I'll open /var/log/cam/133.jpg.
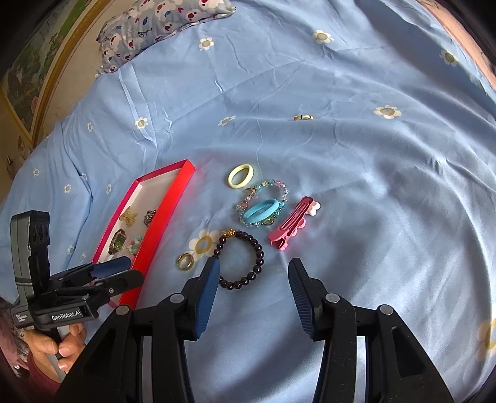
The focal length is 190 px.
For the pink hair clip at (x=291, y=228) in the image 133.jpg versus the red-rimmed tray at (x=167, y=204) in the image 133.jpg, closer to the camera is the pink hair clip.
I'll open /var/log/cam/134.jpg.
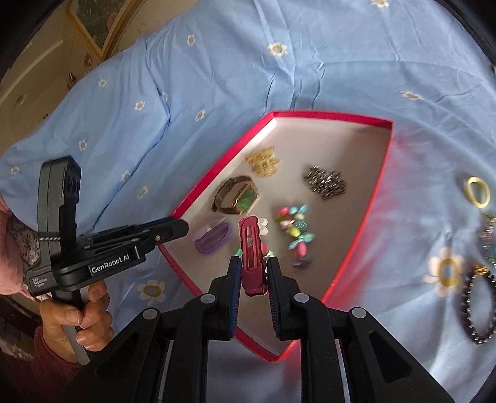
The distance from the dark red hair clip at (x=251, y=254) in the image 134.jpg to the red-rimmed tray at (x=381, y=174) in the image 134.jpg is 13.5 centimetres.
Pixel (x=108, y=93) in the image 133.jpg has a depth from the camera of 44.2 centimetres.
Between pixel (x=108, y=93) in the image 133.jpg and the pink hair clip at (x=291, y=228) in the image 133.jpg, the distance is 76.5 centimetres.
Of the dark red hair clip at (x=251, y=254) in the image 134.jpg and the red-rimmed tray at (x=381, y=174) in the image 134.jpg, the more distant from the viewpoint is the red-rimmed tray.
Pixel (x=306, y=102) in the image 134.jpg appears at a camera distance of 32.1 centimetres.
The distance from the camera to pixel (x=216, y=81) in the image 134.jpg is 48.1 centimetres.
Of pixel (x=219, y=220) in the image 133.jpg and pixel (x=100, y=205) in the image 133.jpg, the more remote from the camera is pixel (x=100, y=205) in the image 133.jpg.
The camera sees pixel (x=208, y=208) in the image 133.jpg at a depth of 25.6 centimetres.
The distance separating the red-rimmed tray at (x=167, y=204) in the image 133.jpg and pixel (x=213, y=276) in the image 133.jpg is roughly 22.4 centimetres.
